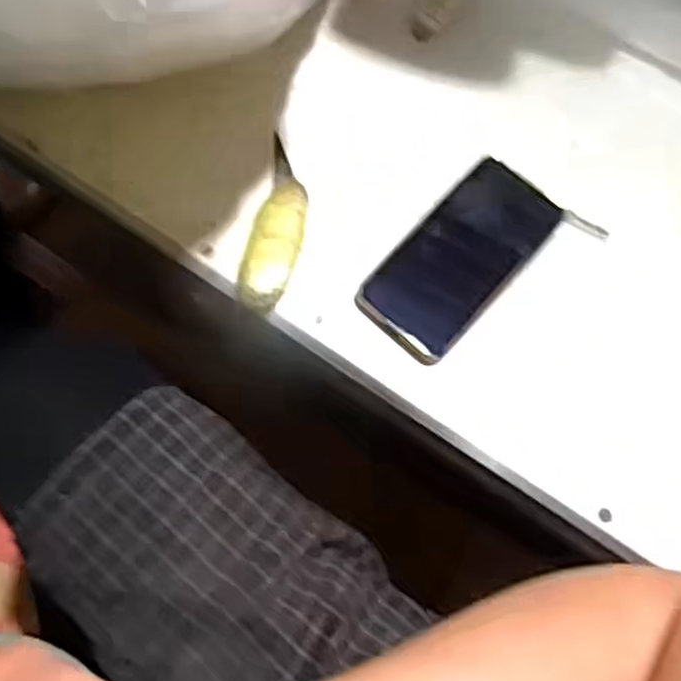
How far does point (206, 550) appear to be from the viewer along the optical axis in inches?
18.32

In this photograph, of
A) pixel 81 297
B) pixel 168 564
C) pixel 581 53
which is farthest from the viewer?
pixel 81 297

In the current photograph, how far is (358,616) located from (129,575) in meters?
0.140

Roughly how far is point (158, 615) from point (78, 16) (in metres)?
0.335

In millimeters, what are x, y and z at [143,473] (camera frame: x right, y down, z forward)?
(-117, 76, 464)

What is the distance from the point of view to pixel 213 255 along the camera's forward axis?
22.09 inches

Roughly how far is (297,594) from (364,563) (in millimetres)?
92

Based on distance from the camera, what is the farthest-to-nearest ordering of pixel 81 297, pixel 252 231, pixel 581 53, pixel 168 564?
pixel 81 297 > pixel 581 53 > pixel 252 231 > pixel 168 564

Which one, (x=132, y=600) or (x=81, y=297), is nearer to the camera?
(x=132, y=600)

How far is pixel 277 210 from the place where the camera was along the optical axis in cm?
56.1

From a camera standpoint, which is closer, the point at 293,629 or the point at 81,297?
the point at 293,629

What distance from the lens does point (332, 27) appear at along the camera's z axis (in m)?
0.647

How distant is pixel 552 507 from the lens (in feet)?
1.734

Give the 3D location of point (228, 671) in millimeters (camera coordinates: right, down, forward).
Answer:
(-65, 182, 462)

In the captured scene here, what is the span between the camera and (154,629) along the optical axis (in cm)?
46.4

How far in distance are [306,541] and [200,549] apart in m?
0.069

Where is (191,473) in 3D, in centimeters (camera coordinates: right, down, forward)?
(-9.1, 7.8, 47.6)

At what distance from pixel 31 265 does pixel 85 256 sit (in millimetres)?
73

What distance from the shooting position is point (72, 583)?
464 mm

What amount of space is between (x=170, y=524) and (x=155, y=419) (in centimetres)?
6.3

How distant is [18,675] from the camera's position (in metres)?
0.280

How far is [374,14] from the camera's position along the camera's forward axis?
0.658m

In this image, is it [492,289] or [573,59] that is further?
[573,59]
